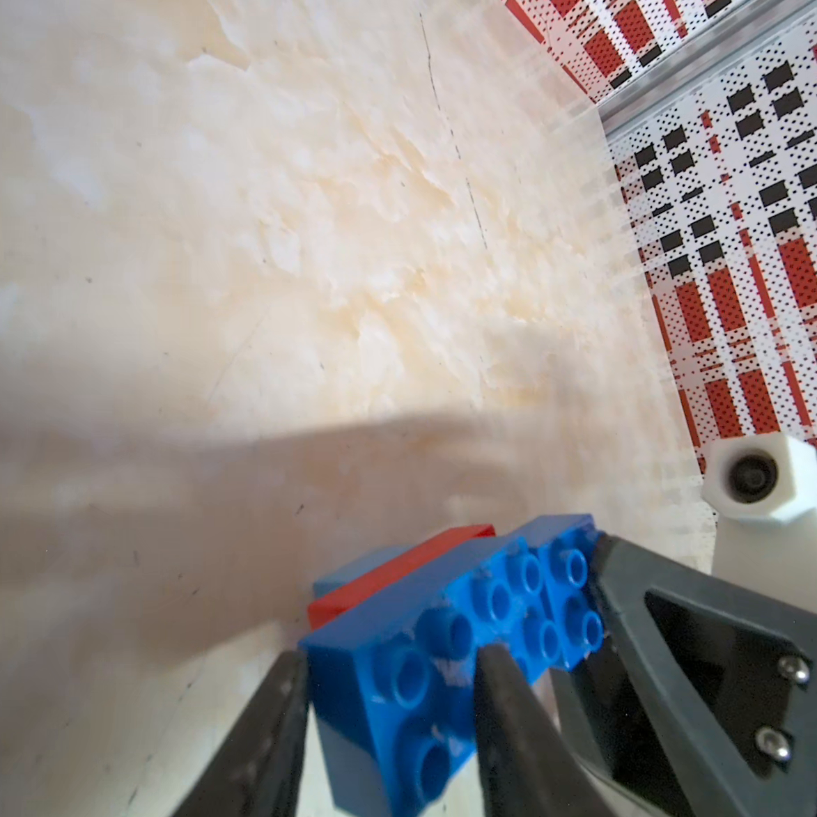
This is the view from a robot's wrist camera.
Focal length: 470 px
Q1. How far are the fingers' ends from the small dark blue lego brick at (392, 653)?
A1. 0.012 metres

